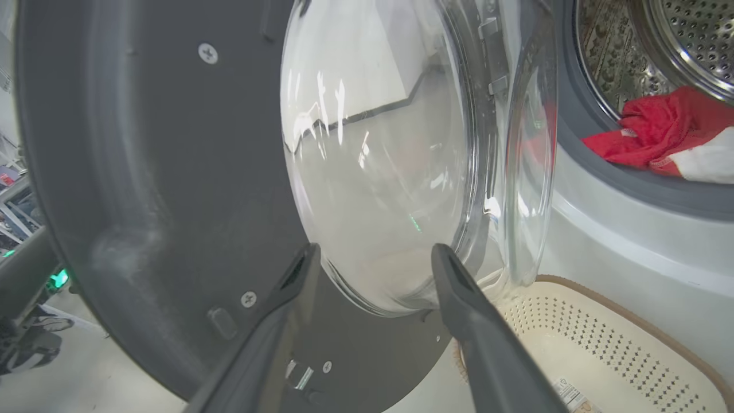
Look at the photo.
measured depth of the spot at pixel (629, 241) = 31.9 cm.
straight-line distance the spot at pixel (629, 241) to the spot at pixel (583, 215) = 5.7 cm.
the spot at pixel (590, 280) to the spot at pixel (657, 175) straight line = 16.3 cm.
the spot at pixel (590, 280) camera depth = 37.7 cm.
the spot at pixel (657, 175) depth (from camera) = 28.9 cm.
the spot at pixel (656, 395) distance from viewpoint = 31.3 cm.
